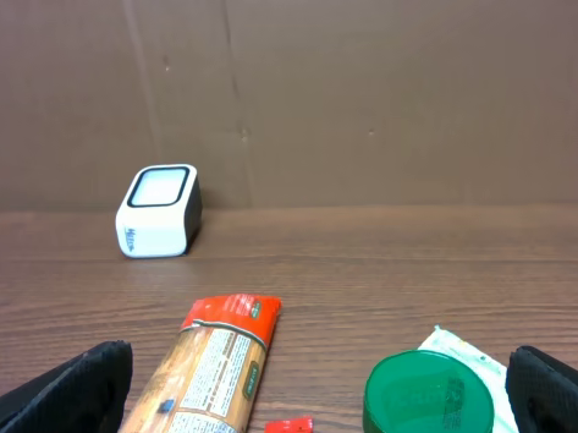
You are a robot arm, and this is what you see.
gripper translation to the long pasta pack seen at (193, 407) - 0.083m left, 0.151m down and 0.113m forward
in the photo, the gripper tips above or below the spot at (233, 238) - below
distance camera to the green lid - 0.197m
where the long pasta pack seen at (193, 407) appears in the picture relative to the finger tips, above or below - below
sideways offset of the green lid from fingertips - 0.054m right
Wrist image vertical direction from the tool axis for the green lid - down
